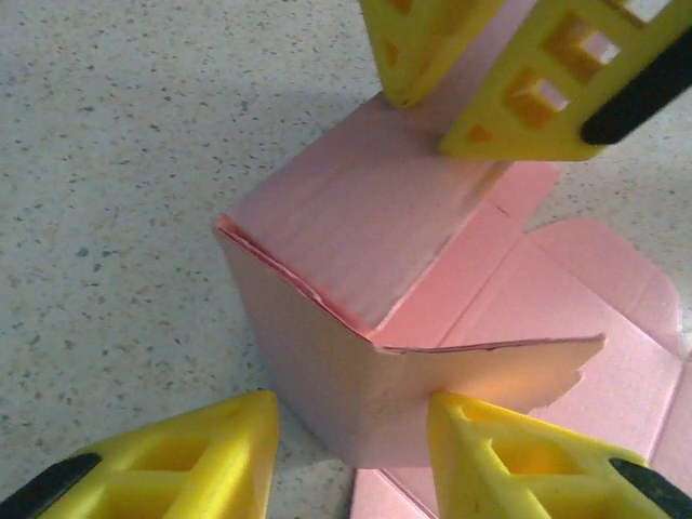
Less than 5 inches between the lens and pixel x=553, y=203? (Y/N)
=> N
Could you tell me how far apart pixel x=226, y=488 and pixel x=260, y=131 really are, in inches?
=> approximately 7.4 inches
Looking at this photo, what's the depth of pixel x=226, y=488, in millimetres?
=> approximately 60 millimetres
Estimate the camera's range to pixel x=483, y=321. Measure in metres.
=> approximately 0.198 metres
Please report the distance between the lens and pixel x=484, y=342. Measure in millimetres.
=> approximately 196 millimetres
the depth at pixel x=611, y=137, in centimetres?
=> approximately 7.0 centimetres
